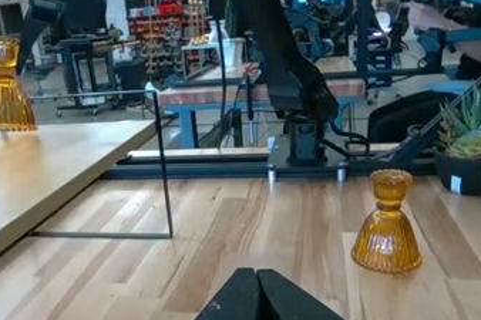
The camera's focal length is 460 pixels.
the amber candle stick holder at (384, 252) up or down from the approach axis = down
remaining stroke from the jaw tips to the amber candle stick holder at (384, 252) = 325 millimeters
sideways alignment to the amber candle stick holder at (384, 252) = right 158 millimeters
